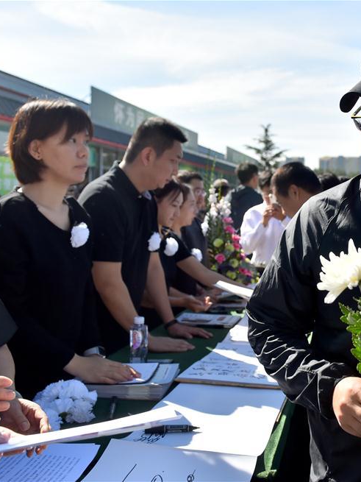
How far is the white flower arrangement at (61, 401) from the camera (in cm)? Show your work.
Opposite edges: (33, 399), (97, 399)
True span: about 24.4 cm
Apparent span = 97 - 33 = 64 px
Focal length: about 520 px
Distance from the camera = focal length * true span / apparent span = 520 * 24.4 / 64 = 198.2 cm
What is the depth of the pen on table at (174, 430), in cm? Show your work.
Opposite edges: (144, 431), (197, 427)
True span: about 19.6 cm
Apparent span = sqrt((197 - 144)^2 + (431 - 427)^2) = 53 px
Distance from the camera = focal length * true span / apparent span = 520 * 19.6 / 53 = 192.3 cm
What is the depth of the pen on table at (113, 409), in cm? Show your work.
Opposite edges: (114, 398), (111, 419)
True span: about 8.5 cm
Apparent span = sqrt((114 - 111)^2 + (419 - 398)^2) = 21 px
Distance from the camera = focal length * true span / apparent span = 520 * 8.5 / 21 = 210.5 cm
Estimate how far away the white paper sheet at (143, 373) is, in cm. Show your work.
Opposite edges: (120, 383), (158, 363)
True span: about 20.2 cm
Apparent span = sqrt((158 - 120)^2 + (383 - 363)^2) = 43 px
Distance from the camera = focal length * true span / apparent span = 520 * 20.2 / 43 = 244.3 cm
